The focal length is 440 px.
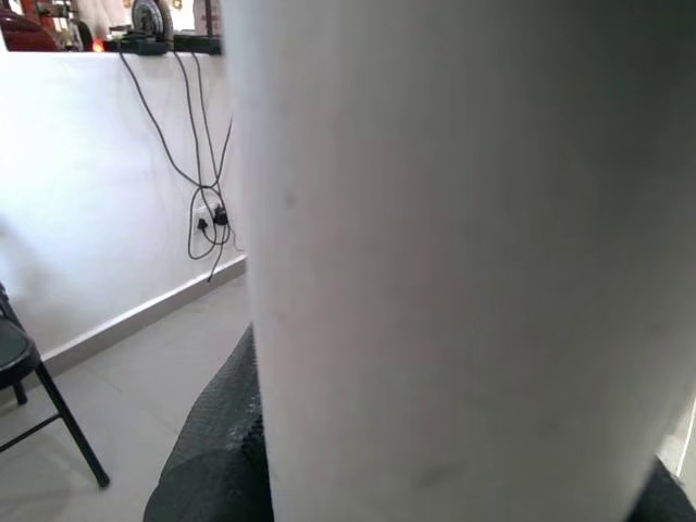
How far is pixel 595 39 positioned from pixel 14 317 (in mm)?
1080

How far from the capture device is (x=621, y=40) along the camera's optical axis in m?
0.039

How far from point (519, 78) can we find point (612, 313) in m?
0.027

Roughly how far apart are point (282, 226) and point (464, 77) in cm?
2.4

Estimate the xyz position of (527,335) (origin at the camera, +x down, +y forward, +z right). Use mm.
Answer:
(9, 48, 20)

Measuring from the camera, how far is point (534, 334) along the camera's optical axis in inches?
1.90

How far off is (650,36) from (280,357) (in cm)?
5.2

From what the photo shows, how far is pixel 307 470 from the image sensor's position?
62mm

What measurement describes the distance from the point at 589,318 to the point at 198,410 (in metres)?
0.055

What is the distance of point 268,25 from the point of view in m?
0.042

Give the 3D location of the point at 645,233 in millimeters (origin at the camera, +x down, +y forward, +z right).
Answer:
(-2, 45, 30)

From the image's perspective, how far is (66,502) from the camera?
849mm

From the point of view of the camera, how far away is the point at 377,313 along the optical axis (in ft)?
0.161

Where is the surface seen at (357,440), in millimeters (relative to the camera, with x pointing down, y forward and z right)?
(24, 57, 1)

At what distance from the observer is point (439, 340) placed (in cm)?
4.9

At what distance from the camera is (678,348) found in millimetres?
53

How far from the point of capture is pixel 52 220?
1009 millimetres
